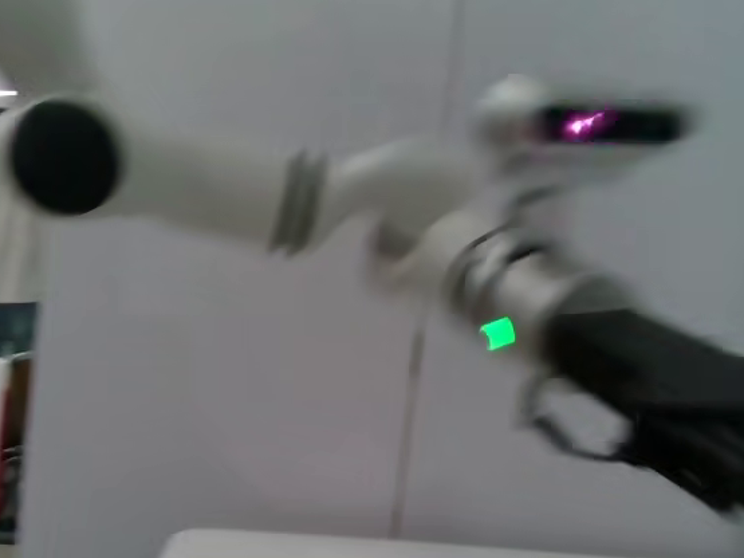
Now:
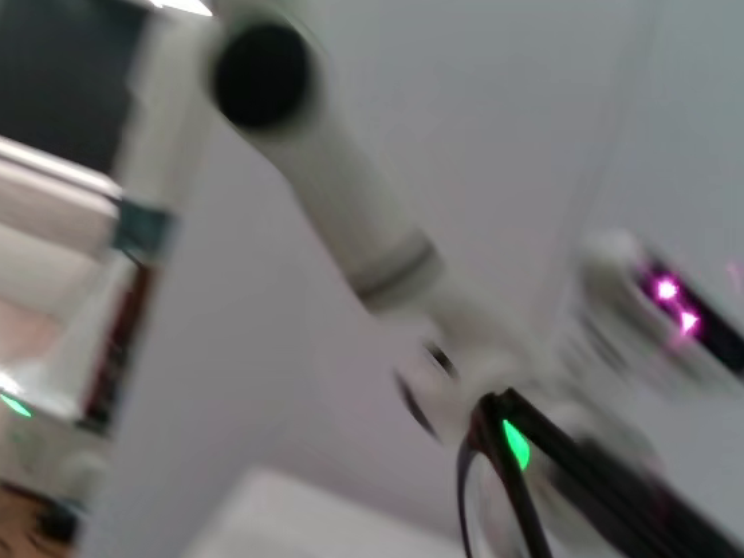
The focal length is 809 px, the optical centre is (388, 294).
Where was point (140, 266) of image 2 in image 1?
[13, 361]
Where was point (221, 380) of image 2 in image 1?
[120, 453]
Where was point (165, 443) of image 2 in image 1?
[77, 533]
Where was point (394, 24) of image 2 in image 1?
[210, 61]
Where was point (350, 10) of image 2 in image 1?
[162, 55]
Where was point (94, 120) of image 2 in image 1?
out of view
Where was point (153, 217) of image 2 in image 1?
[19, 309]
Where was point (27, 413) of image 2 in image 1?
out of view
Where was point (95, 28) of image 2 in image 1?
out of view
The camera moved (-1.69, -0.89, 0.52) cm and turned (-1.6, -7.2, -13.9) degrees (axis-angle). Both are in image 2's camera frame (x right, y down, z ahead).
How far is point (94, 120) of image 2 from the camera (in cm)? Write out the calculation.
In image 1: out of view, so can't triangulate
Depth by eye ≈ 400.7 cm
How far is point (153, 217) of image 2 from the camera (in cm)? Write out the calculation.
In image 1: (19, 309)
Lens distortion: small
Without the rotation = (19, 309) rotated by (1.6, 7.2, 13.9) degrees = (144, 213)
Disparity in x = 144 - 153 = -9 px, too small to triangulate
Depth by eye ≈ 191.8 cm
